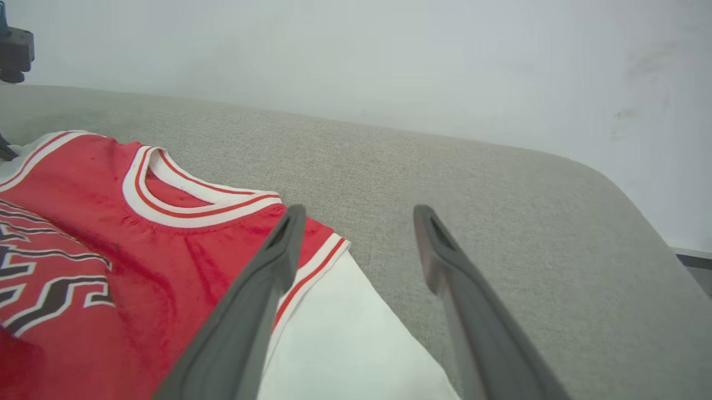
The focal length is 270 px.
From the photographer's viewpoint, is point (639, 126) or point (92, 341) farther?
point (639, 126)

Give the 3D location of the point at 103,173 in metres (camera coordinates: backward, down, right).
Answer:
(-0.243, -0.022, -0.230)

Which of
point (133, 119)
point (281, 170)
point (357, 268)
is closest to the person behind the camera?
point (357, 268)

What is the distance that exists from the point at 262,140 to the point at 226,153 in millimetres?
45

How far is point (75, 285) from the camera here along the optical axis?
0.132 m

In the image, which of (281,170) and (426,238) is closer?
(426,238)

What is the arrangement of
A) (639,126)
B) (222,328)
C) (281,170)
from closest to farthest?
(222,328)
(281,170)
(639,126)

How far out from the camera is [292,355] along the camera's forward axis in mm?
160

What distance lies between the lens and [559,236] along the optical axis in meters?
0.253

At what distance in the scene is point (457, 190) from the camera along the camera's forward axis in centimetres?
28.4

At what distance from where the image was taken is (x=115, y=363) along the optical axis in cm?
12.3

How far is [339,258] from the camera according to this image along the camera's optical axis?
7.93 inches

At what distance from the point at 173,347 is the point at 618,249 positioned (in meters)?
0.374

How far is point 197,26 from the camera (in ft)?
1.618

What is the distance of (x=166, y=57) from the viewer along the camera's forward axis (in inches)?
21.33

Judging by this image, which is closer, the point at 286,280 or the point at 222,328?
the point at 222,328

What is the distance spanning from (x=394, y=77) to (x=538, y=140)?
0.309 metres

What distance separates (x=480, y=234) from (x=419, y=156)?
0.417 feet

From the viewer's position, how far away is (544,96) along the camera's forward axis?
47.4 centimetres

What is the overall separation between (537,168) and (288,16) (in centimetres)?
45.3

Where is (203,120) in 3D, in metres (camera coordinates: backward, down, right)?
(-0.356, -0.100, -0.198)

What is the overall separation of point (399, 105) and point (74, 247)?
49.3cm

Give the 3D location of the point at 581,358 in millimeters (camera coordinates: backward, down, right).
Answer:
(-174, 108, 152)
